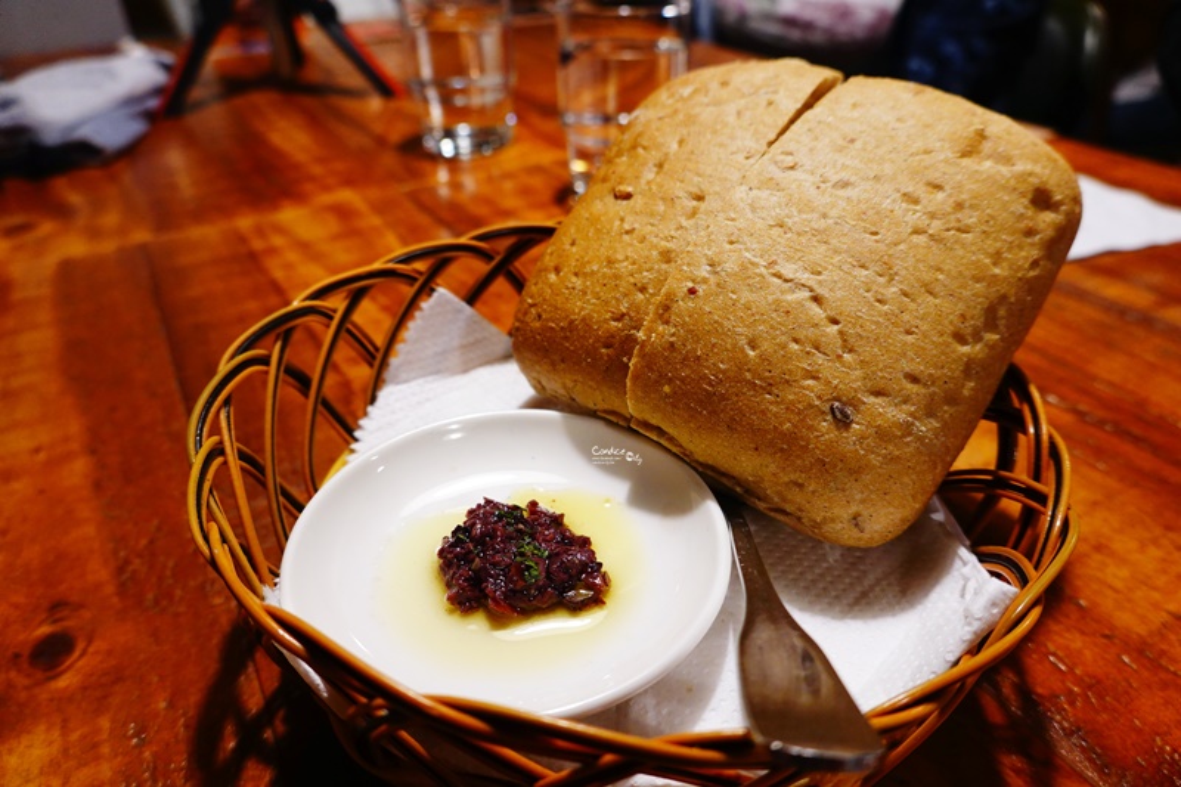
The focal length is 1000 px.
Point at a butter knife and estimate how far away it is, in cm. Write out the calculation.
Location: (792, 678)
Opposite edges: (721, 495), (836, 770)
Apparent span = √((836 − 721)² + (770 − 495)²) = 298 px
Physical span ≈ 5.4 cm
Depth = focal length × physical span ÷ apparent span = 1000 × 5.4 ÷ 298 = 18.1 cm
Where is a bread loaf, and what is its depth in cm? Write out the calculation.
Location: (800, 287)
Opposite edges: (517, 340), (1075, 229)
Apparent span = √((1075 − 517)² + (340 − 229)²) = 569 px
Physical span ≈ 13.4 cm
Depth = focal length × physical span ÷ apparent span = 1000 × 13.4 ÷ 569 = 23.6 cm
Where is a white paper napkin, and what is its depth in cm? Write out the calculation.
Location: (815, 579)
Opposite edges: (390, 375), (952, 663)
Apparent span = √((952 − 390)² + (663 − 375)²) = 631 px
Physical span ≈ 14.6 cm
Depth = focal length × physical span ÷ apparent span = 1000 × 14.6 ÷ 631 = 23.1 cm
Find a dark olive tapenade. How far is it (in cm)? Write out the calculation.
Location: (518, 561)
Opposite edges: (439, 551), (606, 573)
Apparent span = √((606 − 439)² + (573 − 551)²) = 168 px
Physical span ≈ 3.8 cm
Depth = focal length × physical span ÷ apparent span = 1000 × 3.8 ÷ 168 = 22.6 cm
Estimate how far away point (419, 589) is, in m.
0.235
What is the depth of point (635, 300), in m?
0.249
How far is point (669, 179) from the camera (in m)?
0.260
